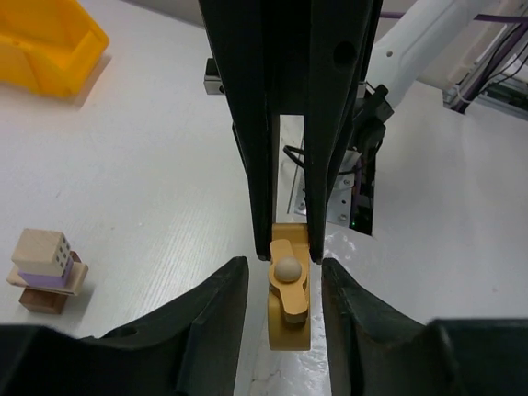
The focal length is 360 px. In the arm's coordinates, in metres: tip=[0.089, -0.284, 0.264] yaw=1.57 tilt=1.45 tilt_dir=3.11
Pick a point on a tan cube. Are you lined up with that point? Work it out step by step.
Tan cube: at (41, 252)
Spot straight below the gripper: (282, 264)
Gap right in the image ≈ -0.160 m
Gap up in the image ≈ 0.065 m
Image right, in the arm's axes = (cos(yaw), sin(yaw)) = (cos(1.57), sin(1.57)) = (0.001, 1.000)
Image up, in the arm's axes = (-sin(yaw), cos(yaw)) = (-1.000, 0.001)
Move = gap right × image right + gap up × image up = -0.160 × (0.001, 1.000) + 0.065 × (-1.000, 0.001) = (-0.065, -0.160) m
Target = tip + move = (0.089, -0.284) + (-0.065, -0.160) = (0.024, -0.444) m
Length of the move = √((-0.065)² + (-0.160)²) = 0.173 m
Lined up (within 0.02 m)? 0.173 ≥ 0.02, so no
